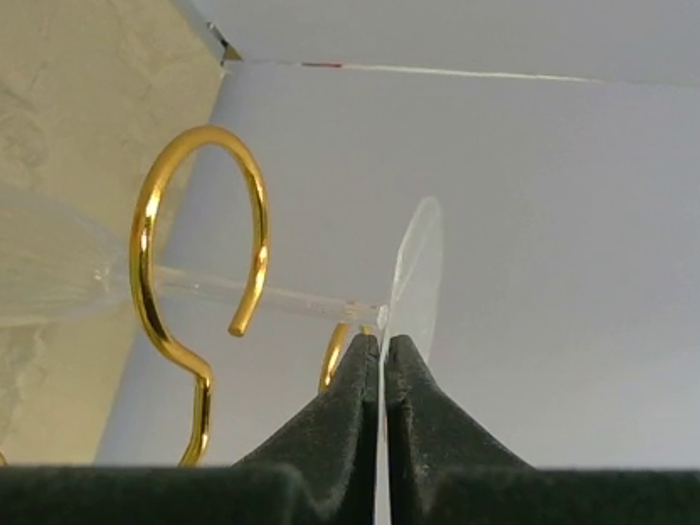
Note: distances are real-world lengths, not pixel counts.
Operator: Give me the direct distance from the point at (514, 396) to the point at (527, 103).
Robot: about 0.275 m
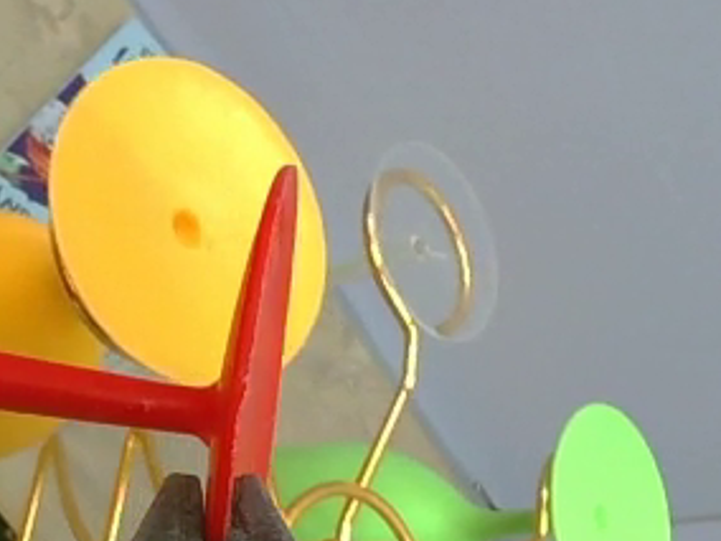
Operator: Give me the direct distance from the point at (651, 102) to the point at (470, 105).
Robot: about 0.104 m
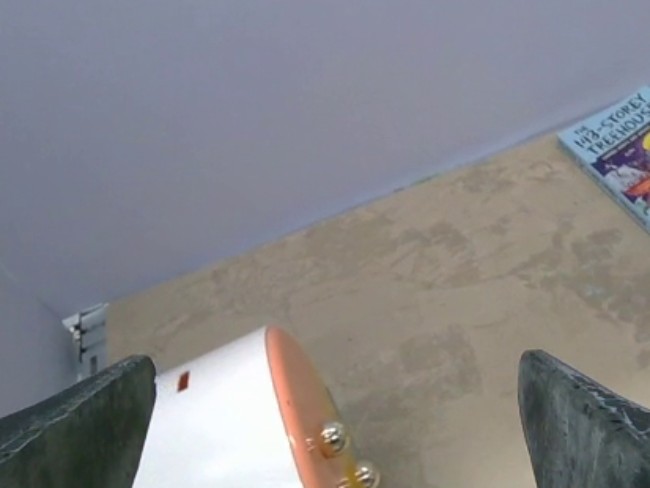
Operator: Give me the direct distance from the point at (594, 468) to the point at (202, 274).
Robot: about 0.715 m
